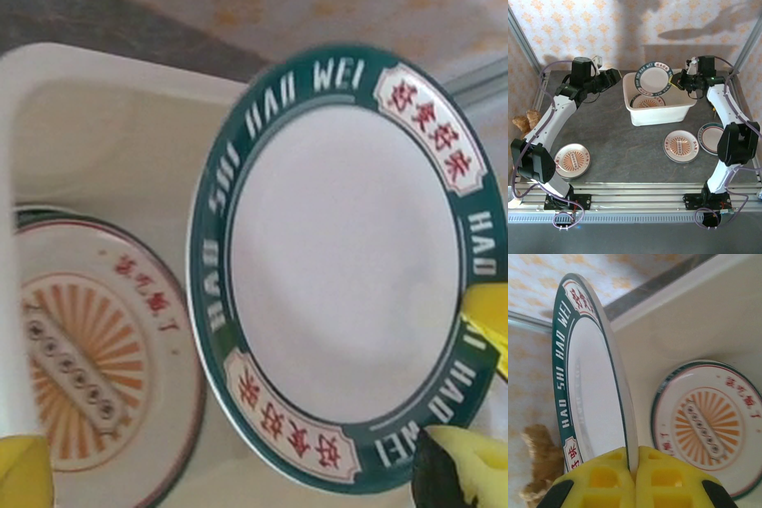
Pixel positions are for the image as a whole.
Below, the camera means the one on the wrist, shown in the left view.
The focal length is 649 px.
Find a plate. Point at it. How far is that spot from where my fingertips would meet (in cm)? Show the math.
Where the fingertips would meet: pixel (233, 463), depth ≈ 9.4 cm
Plate: pixel (349, 262), depth ≈ 28.2 cm
Ahead = object depth - fingertip depth = 28.2 - 9.4 = 18.8 cm
Right of the fingertips ≈ 5.3 cm
Down from the fingertips ≈ -1.8 cm
Distance = √(ahead² + right² + down²) = √(18.8² + 5.3² + (-1.8)²) = 19.6 cm
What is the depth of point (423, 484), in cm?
8.8
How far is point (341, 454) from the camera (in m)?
0.249
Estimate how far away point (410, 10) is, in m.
0.634
